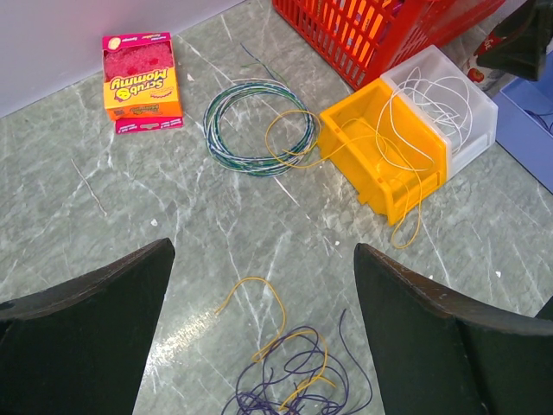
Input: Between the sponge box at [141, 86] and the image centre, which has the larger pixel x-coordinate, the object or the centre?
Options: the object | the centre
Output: the centre
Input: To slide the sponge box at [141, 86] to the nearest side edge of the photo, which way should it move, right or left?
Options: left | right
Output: left
